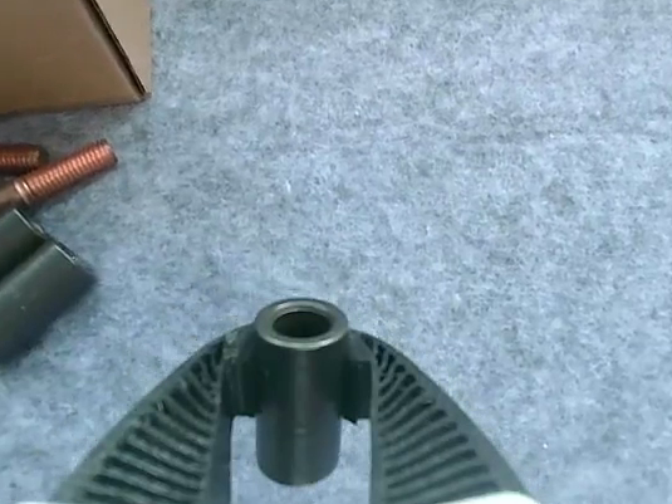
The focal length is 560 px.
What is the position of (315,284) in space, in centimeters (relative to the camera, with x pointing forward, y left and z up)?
(17.8, 0.6, -1.0)

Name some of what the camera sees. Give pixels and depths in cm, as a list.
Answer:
- loose sleeves (19, 292): 16.3 cm
- black sleeve (298, 410): 11.2 cm

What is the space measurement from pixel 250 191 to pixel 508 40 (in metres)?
0.105

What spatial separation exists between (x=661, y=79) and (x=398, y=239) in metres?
0.108

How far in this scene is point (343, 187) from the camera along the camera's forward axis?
7.41 inches

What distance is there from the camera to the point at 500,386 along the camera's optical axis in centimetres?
16.4

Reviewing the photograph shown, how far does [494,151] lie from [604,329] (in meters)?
0.066

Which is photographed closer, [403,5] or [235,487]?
[235,487]

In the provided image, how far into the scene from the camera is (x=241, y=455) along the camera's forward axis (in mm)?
162

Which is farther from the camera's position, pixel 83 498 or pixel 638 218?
pixel 638 218

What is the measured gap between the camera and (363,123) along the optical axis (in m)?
0.193

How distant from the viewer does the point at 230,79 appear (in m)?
0.201

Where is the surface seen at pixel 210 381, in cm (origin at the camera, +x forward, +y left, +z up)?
(10.6, 2.3, -2.4)

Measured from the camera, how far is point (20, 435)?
168 mm

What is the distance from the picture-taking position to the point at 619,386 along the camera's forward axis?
160mm

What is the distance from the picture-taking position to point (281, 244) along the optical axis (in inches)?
7.21

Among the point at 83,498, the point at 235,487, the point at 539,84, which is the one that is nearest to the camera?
the point at 83,498

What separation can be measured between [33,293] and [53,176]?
0.132 ft
